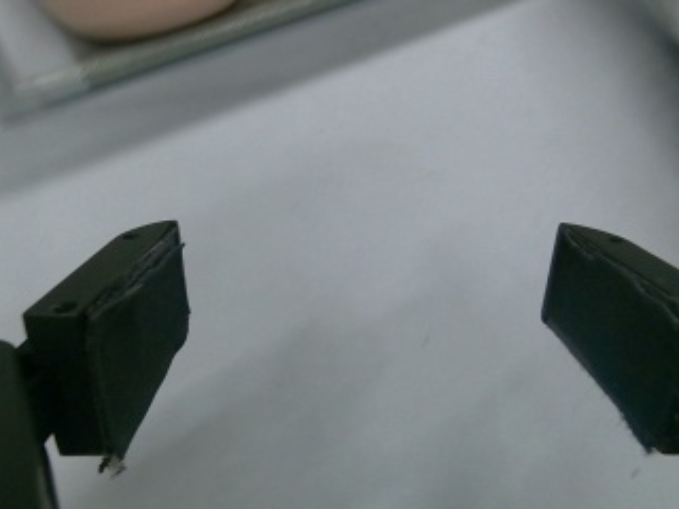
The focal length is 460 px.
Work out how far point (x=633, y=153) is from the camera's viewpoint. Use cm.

19.2 cm or so.

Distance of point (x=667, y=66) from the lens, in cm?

About 22.3 cm.

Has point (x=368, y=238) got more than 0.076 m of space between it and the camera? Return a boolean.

True

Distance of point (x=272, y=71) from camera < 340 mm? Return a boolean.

True

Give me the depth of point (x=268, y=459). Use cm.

Approximately 12.4 cm.

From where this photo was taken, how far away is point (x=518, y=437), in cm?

It's roughly 13.1 cm from the lens.

